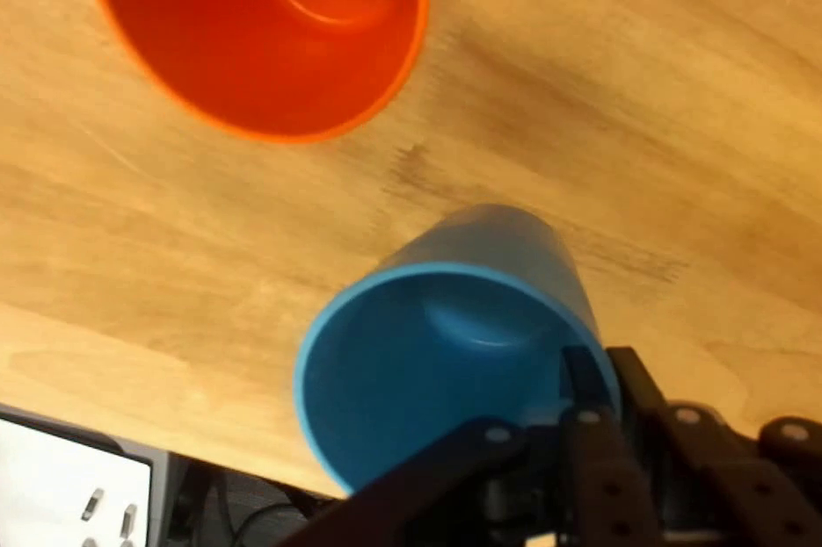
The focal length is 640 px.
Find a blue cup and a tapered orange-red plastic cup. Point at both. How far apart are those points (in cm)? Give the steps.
Blue cup: at (432, 348), depth ≈ 22.4 cm
Tapered orange-red plastic cup: at (287, 68), depth ≈ 21.4 cm
Difference across the image ≈ 10.4 cm
Depth difference = 22.4 - 21.4 = 1.0 cm
Total distance = √(difference across the image² + depth difference²) = √(10.4² + 1.0²) = 10.4 cm
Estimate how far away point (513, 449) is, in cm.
11.6
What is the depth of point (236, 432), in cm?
35.7
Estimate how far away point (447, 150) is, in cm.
26.0
